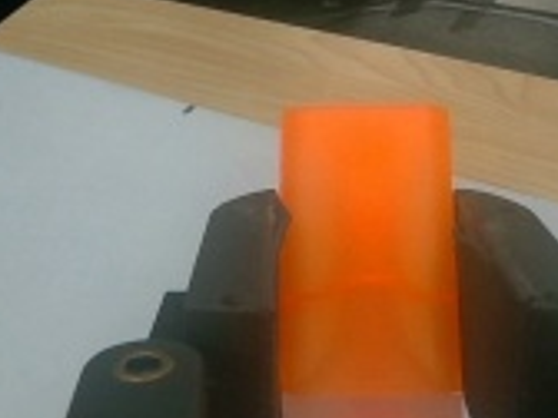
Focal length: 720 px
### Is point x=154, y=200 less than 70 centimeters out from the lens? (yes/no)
yes

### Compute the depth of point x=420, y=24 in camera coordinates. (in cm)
about 144.8 centimeters

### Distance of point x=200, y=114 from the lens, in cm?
about 35.0 centimeters

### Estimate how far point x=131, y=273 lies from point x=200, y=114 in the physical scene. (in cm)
about 9.5 centimeters

